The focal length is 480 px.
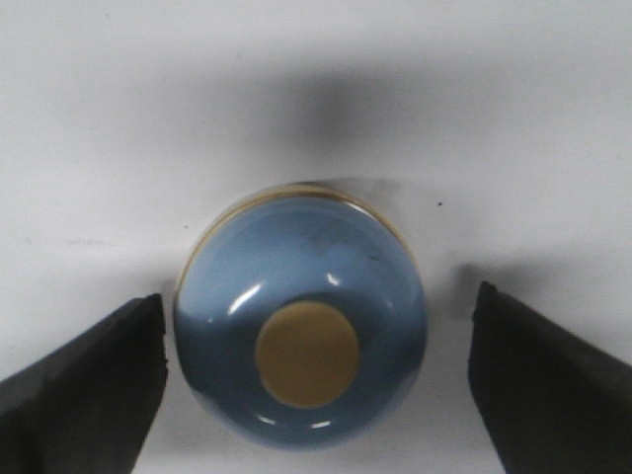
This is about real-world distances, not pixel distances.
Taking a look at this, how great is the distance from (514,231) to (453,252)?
0.059 feet

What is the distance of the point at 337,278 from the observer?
0.097 meters

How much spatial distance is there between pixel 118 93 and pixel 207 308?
0.065m

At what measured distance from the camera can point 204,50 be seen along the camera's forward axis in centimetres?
12.8

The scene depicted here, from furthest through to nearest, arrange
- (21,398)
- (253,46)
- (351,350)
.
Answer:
(253,46)
(351,350)
(21,398)

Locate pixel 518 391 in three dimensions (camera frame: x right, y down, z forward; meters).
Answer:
(0.038, 0.033, 0.092)

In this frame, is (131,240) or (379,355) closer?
(379,355)

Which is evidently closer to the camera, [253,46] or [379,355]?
[379,355]

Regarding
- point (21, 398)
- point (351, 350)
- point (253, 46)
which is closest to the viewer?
point (21, 398)

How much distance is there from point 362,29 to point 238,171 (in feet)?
0.165

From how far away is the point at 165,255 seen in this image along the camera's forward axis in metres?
0.131

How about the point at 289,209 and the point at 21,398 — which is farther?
the point at 289,209

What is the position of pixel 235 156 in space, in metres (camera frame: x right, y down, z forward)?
(-0.022, -0.016, 0.130)

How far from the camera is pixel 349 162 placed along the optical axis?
13.2 centimetres

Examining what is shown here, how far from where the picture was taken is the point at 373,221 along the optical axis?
0.112 metres

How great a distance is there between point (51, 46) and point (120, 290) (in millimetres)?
66

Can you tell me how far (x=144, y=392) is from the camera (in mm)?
99

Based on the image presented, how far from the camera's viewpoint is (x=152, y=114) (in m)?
0.129

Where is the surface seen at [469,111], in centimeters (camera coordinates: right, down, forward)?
(4.2, -2.8, 13.2)

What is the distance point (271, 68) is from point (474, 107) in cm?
5.6

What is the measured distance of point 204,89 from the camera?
12.9 centimetres

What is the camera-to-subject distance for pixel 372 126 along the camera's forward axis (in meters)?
0.131

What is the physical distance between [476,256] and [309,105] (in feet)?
0.204
